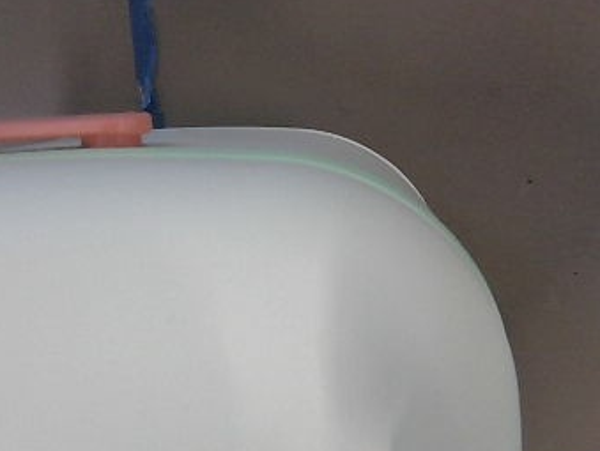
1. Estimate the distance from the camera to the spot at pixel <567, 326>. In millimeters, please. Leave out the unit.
344
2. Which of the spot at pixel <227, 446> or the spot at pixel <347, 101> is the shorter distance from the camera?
spot at pixel <227, 446>
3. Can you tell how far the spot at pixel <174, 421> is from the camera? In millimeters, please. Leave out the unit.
168
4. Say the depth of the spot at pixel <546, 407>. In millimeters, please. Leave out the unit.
351
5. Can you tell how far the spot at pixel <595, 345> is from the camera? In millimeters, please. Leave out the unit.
344
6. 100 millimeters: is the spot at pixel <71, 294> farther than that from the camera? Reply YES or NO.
YES
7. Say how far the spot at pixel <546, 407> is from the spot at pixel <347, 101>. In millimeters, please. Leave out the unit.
159
